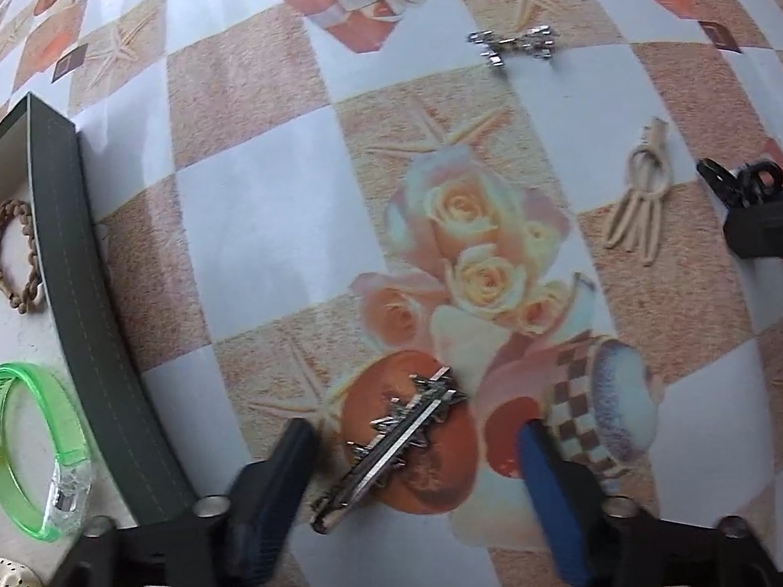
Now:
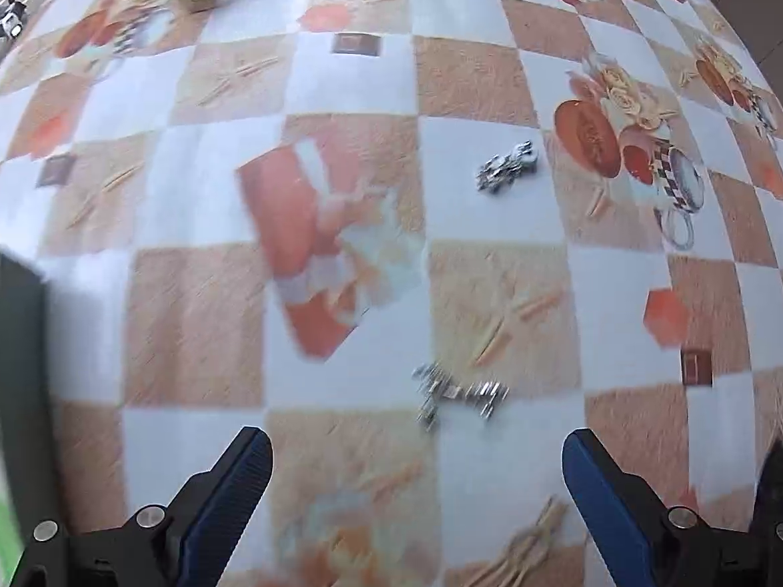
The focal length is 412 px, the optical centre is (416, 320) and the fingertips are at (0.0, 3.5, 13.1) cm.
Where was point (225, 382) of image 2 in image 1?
[284, 100]
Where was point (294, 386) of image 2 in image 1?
[355, 78]
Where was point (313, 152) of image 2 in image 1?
out of view
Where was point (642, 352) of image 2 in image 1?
[664, 19]
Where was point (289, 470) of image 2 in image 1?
[372, 144]
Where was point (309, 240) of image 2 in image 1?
out of view
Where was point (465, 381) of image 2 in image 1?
[516, 36]
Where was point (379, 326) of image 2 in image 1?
[419, 18]
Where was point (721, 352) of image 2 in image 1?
[737, 30]
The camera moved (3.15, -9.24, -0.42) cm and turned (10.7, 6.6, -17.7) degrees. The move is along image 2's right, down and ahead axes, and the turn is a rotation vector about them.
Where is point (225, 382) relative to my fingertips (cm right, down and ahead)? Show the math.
Same point in image 1: (284, 100)
Lens distortion: too large to triangulate
Depth ≈ 14.2 cm
Right of the camera ≈ -7.2 cm
Down from the camera ≈ 2.3 cm
From the fingertips = (right, down, depth) - fingertips = (-7.2, 2.3, 14.2) - (0.0, 3.5, 13.1) = (-7.2, -1.2, 1.1) cm
Between the fingers? no
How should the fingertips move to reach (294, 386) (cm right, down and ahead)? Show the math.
Same point in image 1: (355, 78)
Lens distortion: too large to triangulate
Depth ≈ 14.6 cm
Right of the camera ≈ -4.5 cm
Down from the camera ≈ 2.4 cm
From the fingertips = (right, down, depth) - fingertips = (-4.5, 2.4, 14.6) - (0.0, 3.5, 13.1) = (-4.5, -1.1, 1.5) cm
Between the fingers? no
